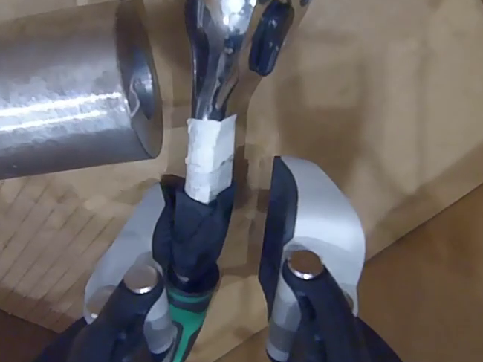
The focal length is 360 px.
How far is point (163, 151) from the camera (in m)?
0.125
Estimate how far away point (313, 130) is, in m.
0.125
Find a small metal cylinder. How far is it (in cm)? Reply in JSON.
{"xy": [51, 92], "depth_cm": 7.7}
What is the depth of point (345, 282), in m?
0.088
